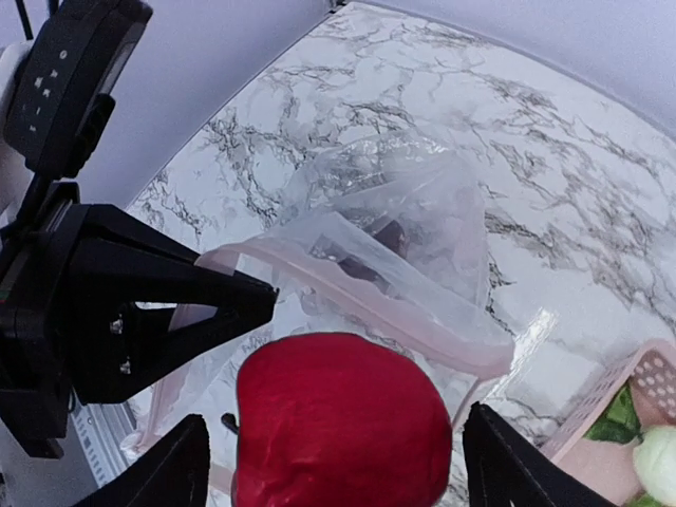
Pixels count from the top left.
> Hit the pink basket at pixel (599, 464) sideways toward the nearest side edge of the frame. Which way is that, left or right?
right
> For someone behind the camera facing the same way, is the pink basket at pixel (599, 464) on their right-hand side?
yes
